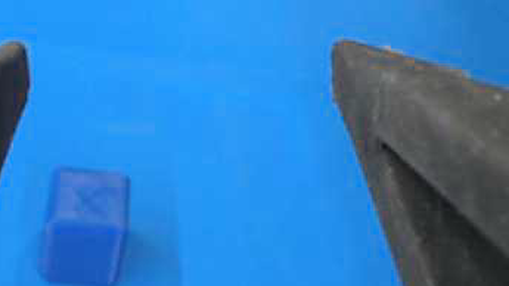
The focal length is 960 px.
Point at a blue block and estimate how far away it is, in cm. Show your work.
Pixel: (89, 204)
Opposite edges: (79, 284), (93, 171)
Span in pixels = √((93 − 79)² + (284 − 171)²) = 114 px
True span ≈ 5.5 cm
Distance = focal length × true span ÷ span in pixels = 960 × 5.5 ÷ 114 = 46.3 cm
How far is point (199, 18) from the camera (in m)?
0.636
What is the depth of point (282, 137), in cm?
56.6
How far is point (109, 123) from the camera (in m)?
0.547
